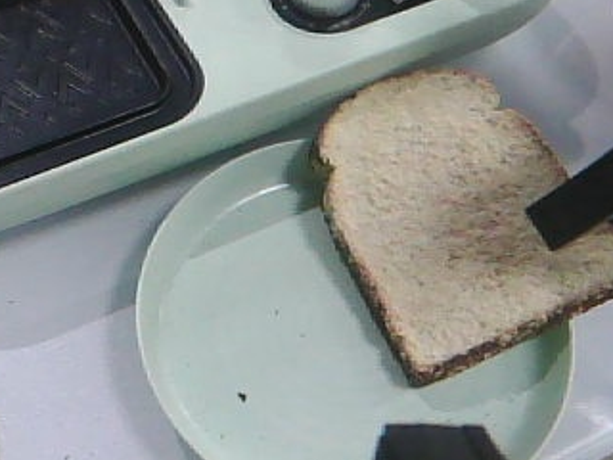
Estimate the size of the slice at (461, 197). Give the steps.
True size ≈ 13.7 cm
Edge pixels: (398, 77), (534, 335)
Size in the image = √((534 − 398)² + (335 − 77)²) = 292 px
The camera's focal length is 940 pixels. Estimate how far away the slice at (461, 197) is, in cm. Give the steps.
Depth = focal length × true size / size in the image = 940 × 13.7 / 292 = 44.1 cm
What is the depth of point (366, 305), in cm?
42.5
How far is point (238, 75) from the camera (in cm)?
42.2
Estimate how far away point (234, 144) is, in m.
0.466
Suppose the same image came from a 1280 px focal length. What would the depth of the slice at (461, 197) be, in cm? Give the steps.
Depth = focal length × true size / size in the image = 1280 × 13.7 / 292 = 60.1 cm
